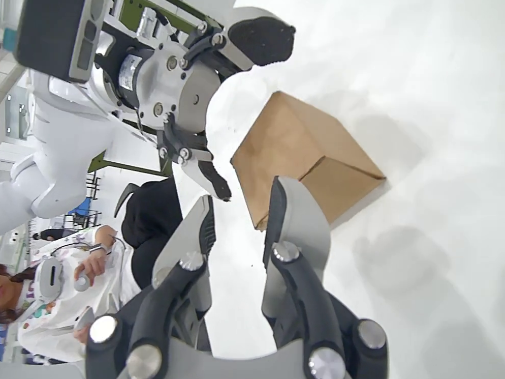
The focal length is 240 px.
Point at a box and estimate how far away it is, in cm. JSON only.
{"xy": [292, 139], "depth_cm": 17.3}
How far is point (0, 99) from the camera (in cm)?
463.0
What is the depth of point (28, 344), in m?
0.751
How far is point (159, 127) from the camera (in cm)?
20.5
